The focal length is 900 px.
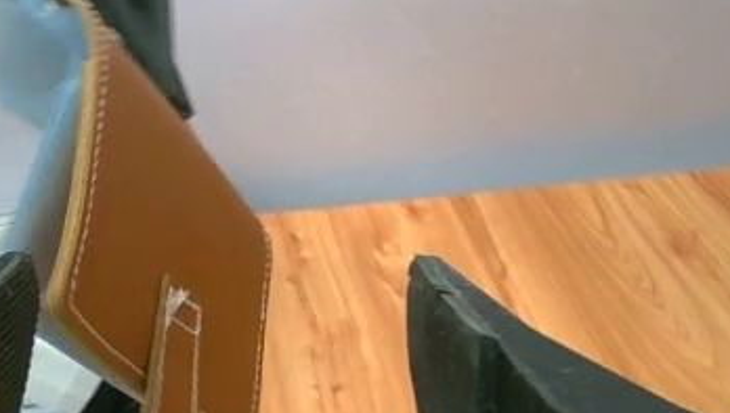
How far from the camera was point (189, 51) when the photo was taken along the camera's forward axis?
759mm

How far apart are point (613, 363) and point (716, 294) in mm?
132

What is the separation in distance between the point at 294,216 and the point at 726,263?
380mm

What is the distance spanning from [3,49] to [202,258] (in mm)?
70

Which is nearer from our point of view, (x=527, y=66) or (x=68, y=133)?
(x=68, y=133)

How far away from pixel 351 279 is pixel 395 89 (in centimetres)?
18.3

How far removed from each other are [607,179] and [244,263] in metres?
0.725

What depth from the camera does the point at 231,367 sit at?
230 millimetres

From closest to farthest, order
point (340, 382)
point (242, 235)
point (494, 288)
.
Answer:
point (242, 235), point (340, 382), point (494, 288)

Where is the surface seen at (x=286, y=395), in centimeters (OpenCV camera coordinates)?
(-6.0, 13.9, 67.5)

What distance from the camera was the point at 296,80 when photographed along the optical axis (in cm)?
80.4

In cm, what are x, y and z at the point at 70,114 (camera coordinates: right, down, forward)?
(-6.2, -1.9, 18.4)

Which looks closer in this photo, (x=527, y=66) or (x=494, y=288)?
(x=494, y=288)

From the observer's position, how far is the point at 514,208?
0.871 meters

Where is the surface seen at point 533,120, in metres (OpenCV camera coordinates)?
(0.160, -0.084, 0.896)

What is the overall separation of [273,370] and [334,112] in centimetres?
25.7

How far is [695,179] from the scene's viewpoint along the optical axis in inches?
36.42

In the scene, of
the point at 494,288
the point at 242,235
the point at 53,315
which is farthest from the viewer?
the point at 494,288

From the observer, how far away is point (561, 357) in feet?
0.344

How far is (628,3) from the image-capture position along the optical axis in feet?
2.763

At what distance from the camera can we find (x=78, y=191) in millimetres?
174

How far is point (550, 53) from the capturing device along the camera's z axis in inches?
33.64
